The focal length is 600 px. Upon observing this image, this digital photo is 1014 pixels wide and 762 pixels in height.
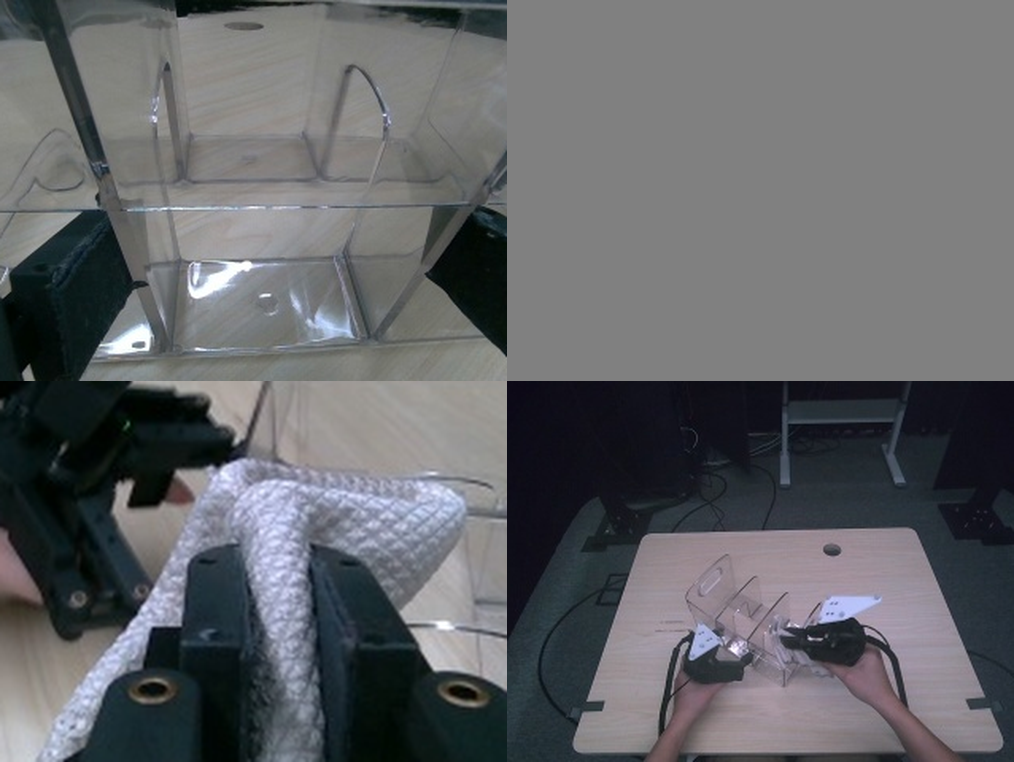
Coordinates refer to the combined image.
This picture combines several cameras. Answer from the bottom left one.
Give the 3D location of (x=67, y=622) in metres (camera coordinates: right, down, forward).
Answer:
(-0.063, 0.017, 0.198)

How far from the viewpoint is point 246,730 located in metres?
0.079

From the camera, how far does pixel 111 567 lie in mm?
209

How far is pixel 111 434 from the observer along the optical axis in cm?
23.3

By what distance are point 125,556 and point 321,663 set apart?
0.140 metres

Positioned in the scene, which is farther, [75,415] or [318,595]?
[75,415]

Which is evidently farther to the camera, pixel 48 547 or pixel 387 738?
pixel 48 547

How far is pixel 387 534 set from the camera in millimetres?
110

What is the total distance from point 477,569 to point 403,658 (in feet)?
0.900

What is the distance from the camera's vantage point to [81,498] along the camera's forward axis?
0.219 m

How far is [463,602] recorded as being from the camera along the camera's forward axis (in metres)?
0.315

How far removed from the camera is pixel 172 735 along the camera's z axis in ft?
0.201

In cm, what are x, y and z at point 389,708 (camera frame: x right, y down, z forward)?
(1.6, 1.6, 7.4)

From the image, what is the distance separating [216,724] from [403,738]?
2.3cm

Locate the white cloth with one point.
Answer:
(315, 531)

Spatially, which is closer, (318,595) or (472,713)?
(472,713)

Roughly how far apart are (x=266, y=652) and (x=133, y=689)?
0.080 feet

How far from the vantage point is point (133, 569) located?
8.37 inches
